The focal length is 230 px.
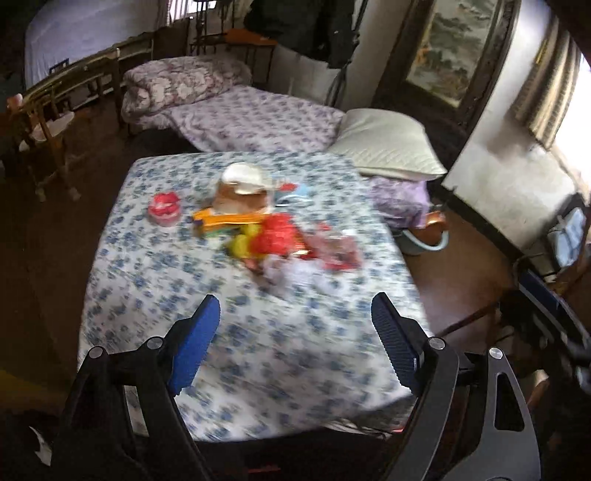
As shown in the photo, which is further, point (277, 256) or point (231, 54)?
point (231, 54)

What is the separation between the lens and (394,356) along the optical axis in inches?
3.27

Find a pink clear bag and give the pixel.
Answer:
[338, 248]

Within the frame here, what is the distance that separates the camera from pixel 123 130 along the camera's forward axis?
1326 millimetres

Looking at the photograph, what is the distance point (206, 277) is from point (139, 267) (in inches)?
4.03

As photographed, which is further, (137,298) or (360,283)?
(360,283)

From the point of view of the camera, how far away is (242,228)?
0.962 ft

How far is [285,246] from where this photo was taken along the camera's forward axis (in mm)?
262

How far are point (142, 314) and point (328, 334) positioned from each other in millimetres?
232

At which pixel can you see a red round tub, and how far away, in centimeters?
(164, 211), 29.1 centimeters

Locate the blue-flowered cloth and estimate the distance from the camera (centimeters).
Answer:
(259, 363), 22.2 centimeters

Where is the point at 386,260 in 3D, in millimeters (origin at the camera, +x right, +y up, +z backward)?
(145, -38, -342)

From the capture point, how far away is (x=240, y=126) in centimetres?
82.8

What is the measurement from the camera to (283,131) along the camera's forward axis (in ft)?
2.99

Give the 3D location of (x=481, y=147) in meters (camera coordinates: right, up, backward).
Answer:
(1.218, 0.589, -1.033)

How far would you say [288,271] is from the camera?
0.862 feet

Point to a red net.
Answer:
(275,235)

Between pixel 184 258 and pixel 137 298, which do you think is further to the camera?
pixel 184 258

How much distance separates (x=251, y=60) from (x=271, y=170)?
159.9cm

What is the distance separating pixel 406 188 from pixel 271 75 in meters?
1.56

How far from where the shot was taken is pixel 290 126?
976mm
